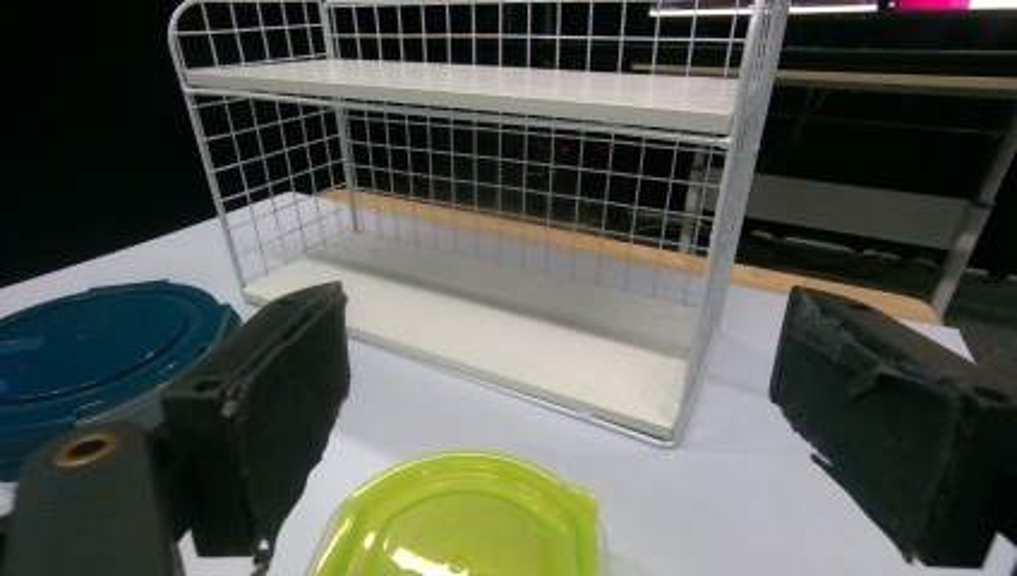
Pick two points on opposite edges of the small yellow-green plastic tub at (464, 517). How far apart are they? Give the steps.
Actual size ≈ 10.4 cm
Edge pixels: (337, 513), (598, 513)
Size in pixels = 598 − 337 = 261 px
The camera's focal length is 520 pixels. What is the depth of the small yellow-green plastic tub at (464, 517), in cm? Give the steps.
Depth = focal length × actual size ÷ size in pixels = 520 × 10.4 ÷ 261 = 20.7 cm
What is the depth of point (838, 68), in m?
1.329
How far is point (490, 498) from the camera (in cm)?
21.8
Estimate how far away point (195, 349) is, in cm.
29.8
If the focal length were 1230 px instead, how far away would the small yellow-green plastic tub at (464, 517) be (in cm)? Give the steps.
Depth = focal length × actual size ÷ size in pixels = 1230 × 10.4 ÷ 261 = 49.0 cm
